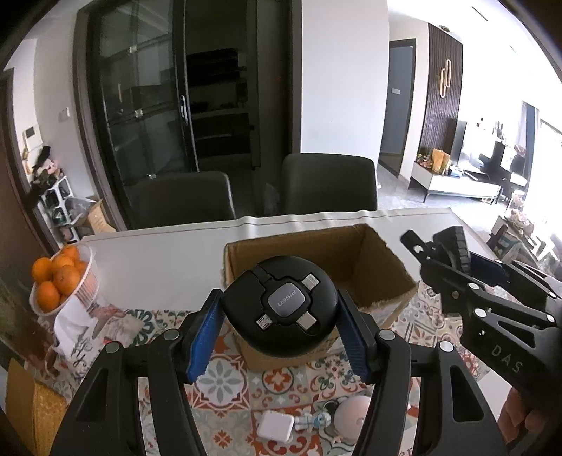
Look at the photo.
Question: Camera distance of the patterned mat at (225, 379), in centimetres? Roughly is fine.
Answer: 28

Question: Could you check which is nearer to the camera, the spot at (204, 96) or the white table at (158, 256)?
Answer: white table at (158, 256)

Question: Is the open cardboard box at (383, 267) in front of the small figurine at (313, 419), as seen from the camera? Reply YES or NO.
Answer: NO

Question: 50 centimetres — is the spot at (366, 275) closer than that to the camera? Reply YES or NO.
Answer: YES

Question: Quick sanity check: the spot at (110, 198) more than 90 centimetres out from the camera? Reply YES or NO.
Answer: YES

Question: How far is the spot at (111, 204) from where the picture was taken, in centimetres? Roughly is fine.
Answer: 137

